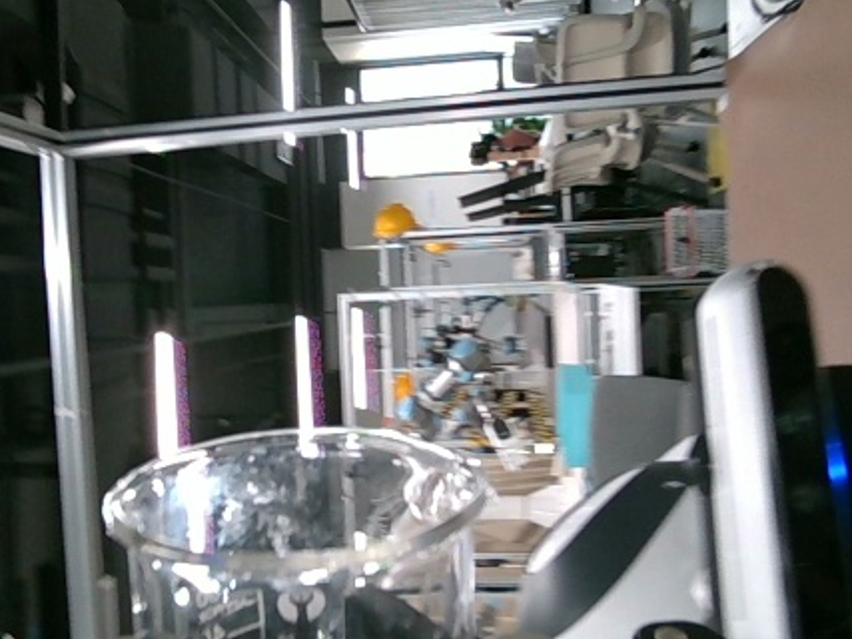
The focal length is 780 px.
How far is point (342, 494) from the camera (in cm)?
12.6
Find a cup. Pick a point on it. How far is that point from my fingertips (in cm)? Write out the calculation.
Where the fingertips would meet: at (338, 584), depth: about 16.4 cm
Cup: at (302, 560), depth: about 9.4 cm
Forward = object depth - fingertip depth = 9.4 - 16.4 = -7.0 cm
Right of the fingertips: about 0.0 cm
Down from the fingertips: about -2.9 cm
Total distance = sqrt(forward^2 + right^2 + down^2) = sqrt((-7.0)^2 + 0.0^2 + (-2.9)^2) = 7.6 cm
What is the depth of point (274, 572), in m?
0.092
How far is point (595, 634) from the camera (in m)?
0.209
